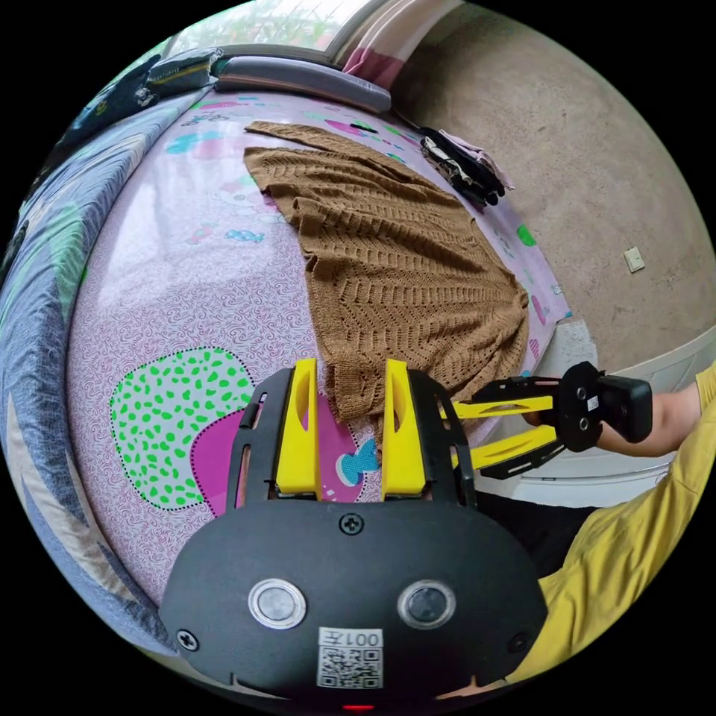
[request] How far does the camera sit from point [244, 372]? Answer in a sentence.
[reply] The picture puts point [244, 372] at a depth of 0.161 m.
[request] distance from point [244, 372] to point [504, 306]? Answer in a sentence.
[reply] The distance from point [244, 372] to point [504, 306] is 0.506 m.
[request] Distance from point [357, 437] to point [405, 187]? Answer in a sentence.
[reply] Between point [405, 187] and point [357, 437], the distance is 0.482 m.
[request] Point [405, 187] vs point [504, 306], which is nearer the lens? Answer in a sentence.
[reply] Between point [405, 187] and point [504, 306], the one closer to the camera is point [405, 187].
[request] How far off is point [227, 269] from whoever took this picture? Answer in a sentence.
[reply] In this image, the depth of point [227, 269] is roughly 0.177 m.
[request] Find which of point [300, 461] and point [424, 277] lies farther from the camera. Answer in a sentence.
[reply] Depth comparison of point [300, 461] and point [424, 277]: the farther is point [424, 277].
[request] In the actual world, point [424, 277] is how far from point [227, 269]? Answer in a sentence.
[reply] The actual distance between point [424, 277] and point [227, 269] is close to 0.259 m.
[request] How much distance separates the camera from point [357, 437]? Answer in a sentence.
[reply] As far as I can tell, point [357, 437] is 0.188 m from the camera.
